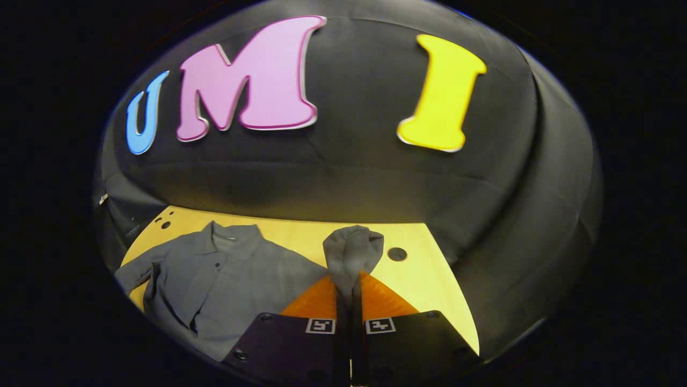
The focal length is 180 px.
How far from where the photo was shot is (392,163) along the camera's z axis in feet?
1.16

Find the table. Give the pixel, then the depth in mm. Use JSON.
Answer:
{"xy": [429, 280], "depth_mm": 330}

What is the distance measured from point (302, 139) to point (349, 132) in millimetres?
92

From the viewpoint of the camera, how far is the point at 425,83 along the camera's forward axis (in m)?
0.21

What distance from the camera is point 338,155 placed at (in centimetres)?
34.1

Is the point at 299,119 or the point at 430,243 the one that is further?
the point at 430,243

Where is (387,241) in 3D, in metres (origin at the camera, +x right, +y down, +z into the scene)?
(0.121, 0.139, 0.464)

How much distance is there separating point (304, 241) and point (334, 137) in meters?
0.32

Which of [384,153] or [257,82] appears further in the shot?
[384,153]

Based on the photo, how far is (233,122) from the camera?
26.6 centimetres

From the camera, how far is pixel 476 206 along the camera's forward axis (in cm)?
45.3

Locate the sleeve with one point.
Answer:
(351, 252)

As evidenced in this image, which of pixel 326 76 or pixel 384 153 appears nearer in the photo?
pixel 326 76

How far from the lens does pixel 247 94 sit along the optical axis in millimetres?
227

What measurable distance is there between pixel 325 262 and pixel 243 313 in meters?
0.24

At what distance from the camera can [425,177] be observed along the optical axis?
1.254 ft

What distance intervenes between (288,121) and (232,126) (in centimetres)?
12.8

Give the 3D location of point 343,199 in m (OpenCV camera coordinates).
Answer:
(-0.002, 0.005, 0.445)

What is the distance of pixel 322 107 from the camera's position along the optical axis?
0.26 m
